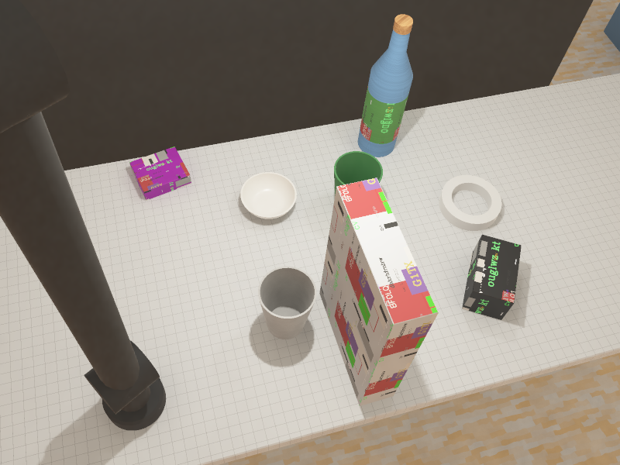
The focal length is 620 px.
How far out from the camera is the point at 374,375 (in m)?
0.85

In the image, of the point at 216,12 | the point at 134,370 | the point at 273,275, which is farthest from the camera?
the point at 216,12

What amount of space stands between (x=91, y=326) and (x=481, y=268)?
65.7cm

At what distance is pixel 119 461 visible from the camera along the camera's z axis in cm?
90.1

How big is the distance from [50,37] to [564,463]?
70.55 inches

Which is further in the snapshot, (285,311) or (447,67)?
(447,67)

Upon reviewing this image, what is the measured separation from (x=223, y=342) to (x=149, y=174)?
354 mm

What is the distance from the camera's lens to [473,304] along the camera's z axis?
104.6 centimetres

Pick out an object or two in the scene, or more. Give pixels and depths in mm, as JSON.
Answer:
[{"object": "box", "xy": [492, 277], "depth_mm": 1030}, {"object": "cup", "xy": [287, 301], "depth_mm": 1036}, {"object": "bottle", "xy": [387, 93], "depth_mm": 1095}]

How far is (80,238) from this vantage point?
1.626ft

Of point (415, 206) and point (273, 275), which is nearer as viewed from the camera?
point (273, 275)

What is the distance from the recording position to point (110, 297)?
61.9 cm

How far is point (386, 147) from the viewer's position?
1.22 metres

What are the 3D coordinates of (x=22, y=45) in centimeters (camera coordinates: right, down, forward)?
(-15.1, -9.8, 32.6)

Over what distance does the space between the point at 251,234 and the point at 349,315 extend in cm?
30.1

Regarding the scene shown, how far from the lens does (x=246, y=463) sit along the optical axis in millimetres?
1808

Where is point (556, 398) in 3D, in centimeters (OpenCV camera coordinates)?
(78.1, 52.8, 197.0)

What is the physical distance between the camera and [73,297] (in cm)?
55.4
